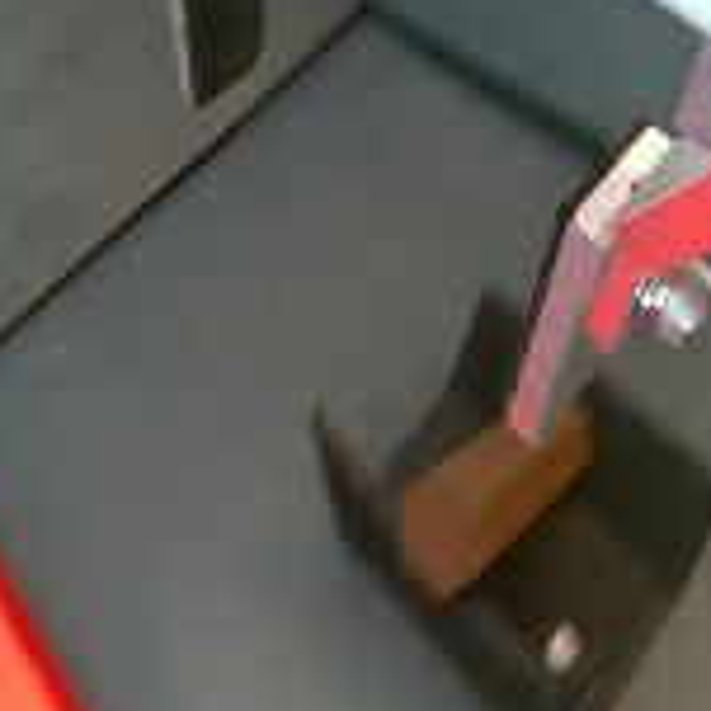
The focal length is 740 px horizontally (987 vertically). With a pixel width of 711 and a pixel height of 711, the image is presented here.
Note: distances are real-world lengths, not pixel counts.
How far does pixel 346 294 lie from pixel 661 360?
15.9 centimetres

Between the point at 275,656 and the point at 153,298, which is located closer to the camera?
the point at 275,656

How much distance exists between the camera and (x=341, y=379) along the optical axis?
37.6 cm

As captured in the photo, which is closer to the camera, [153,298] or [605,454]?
[605,454]

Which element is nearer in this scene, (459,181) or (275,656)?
(275,656)

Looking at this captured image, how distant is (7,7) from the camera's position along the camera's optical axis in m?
0.41

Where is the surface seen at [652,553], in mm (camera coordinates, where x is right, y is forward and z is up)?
(120, 304, -60)

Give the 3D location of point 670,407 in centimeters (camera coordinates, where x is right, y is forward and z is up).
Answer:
(14.5, 34.6, -1.8)

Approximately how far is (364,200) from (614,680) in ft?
0.78

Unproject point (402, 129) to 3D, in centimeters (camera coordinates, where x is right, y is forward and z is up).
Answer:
(2.9, 45.8, 10.5)

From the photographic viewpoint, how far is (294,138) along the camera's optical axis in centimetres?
46.6

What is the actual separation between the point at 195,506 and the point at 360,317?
0.11 meters

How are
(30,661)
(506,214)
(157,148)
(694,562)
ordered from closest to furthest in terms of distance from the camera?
1. (30,661)
2. (694,562)
3. (506,214)
4. (157,148)

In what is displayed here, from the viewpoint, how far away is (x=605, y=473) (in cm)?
31.3

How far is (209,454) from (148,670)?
84 mm

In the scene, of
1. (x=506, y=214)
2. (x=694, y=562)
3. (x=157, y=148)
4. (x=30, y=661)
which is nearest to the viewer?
(x=30, y=661)

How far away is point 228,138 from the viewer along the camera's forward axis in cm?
47.4

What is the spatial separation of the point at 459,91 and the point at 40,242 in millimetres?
264

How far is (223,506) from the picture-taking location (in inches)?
13.75

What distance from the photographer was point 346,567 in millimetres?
328

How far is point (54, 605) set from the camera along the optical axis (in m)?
0.34

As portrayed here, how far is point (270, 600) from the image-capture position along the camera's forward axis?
325 millimetres

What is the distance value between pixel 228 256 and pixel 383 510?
19.5 cm
